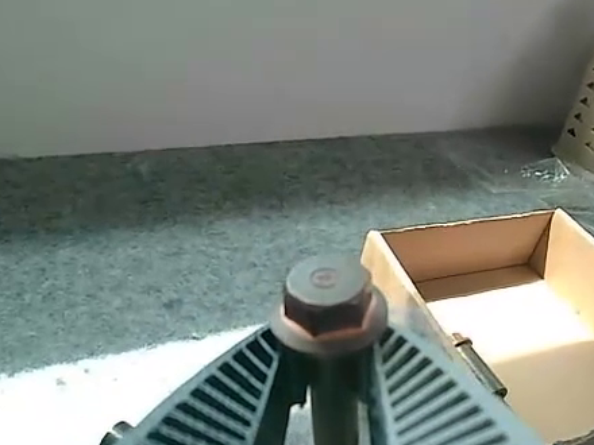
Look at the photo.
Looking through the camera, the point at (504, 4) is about 58.1 centimetres away.
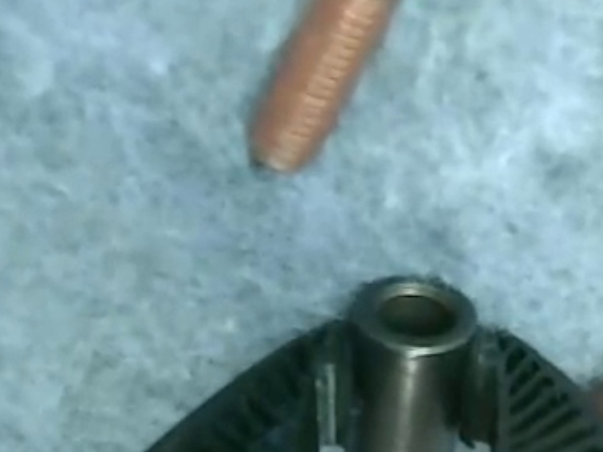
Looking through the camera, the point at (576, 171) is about 10.1 centimetres away.
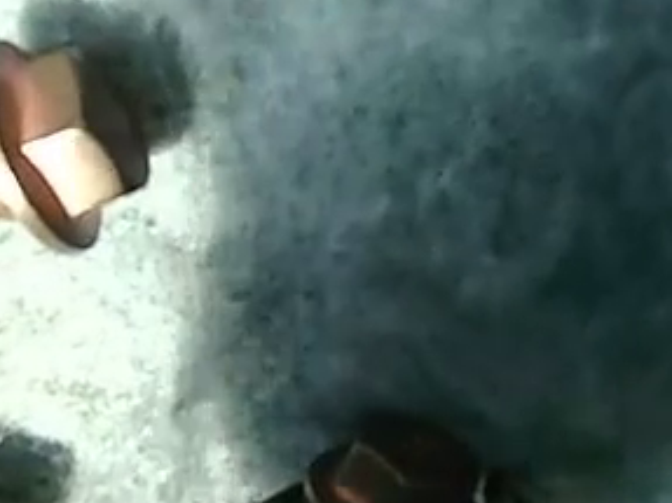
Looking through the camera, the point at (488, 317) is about 11.5 centimetres away.
